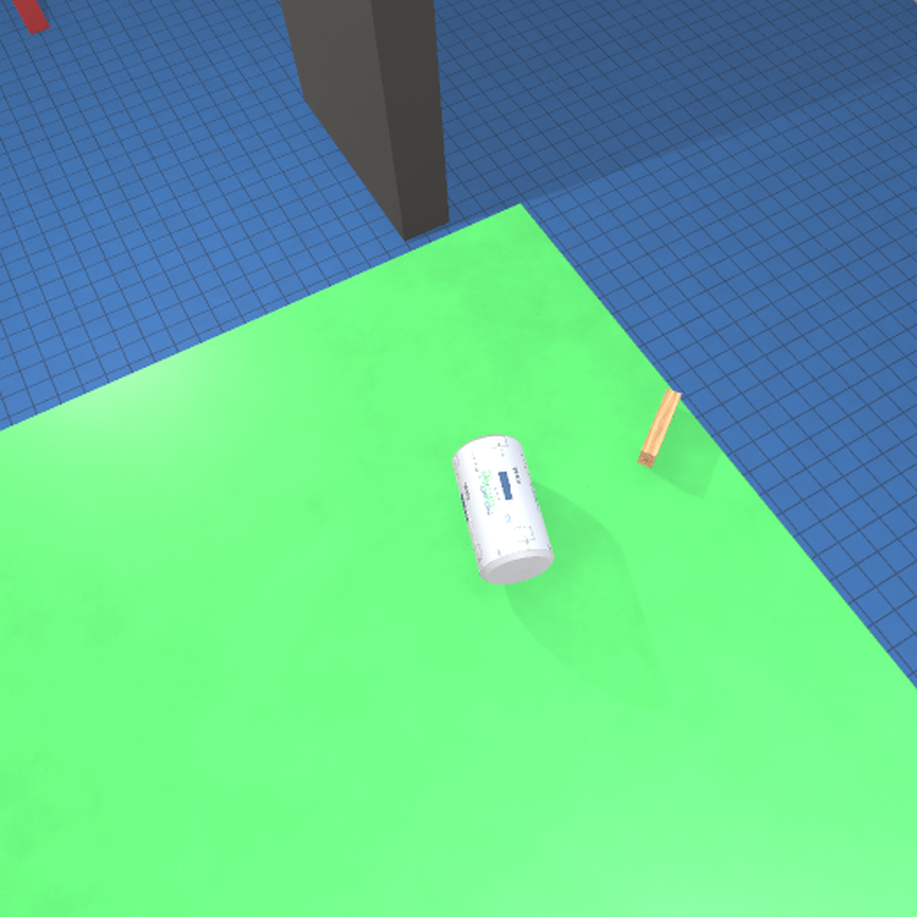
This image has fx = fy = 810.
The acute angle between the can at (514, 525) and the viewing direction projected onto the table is 8 deg.
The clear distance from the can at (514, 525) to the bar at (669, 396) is 110 mm.
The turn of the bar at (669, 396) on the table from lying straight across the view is 65 deg.
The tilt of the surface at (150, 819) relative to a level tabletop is 0 deg.
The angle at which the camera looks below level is 61 deg.
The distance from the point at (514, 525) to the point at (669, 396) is 222 mm.
